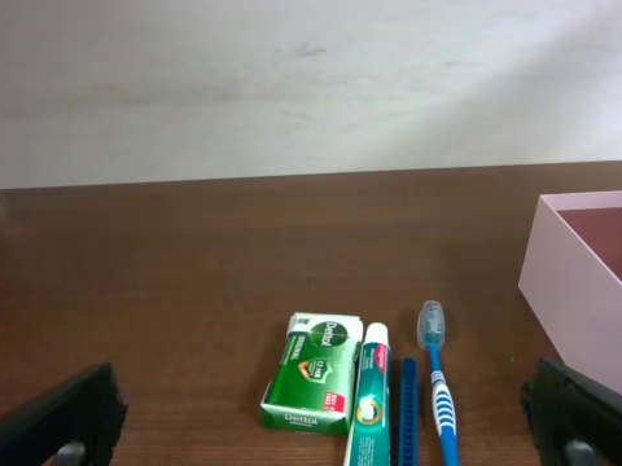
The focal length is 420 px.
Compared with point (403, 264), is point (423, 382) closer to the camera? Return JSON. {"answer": true}
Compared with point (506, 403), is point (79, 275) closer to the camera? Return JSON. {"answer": false}
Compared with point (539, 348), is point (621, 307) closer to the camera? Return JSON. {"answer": true}
